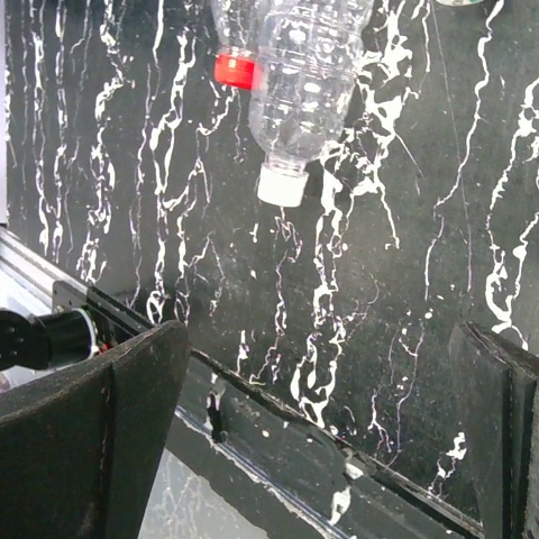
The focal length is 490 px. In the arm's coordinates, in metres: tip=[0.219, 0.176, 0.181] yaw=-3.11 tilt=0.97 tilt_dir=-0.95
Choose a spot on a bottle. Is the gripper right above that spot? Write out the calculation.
Bottle: at (309, 39)
Where the gripper would land: (507, 277)
Error right in the image: about -0.101 m
Error up in the image: about 0.137 m
Image right, in the arm's axes = (cos(yaw), sin(yaw)) = (cos(-3.11), sin(-3.11)) = (-1.000, -0.032)
Image up, in the arm's axes = (-sin(yaw), cos(yaw)) = (0.032, -1.000)
Move = error right * image right + error up * image up = -0.101 * (-1.000, -0.032) + 0.137 * (0.032, -1.000) = (0.105, -0.134) m
Goal = tip + move = (0.219, 0.176) + (0.105, -0.134) = (0.324, 0.042) m
Distance to move = sqrt(0.105^2 + (-0.134)^2) = 0.170 m
Lined up (within 0.02 m)? 0.170 >= 0.02, so no
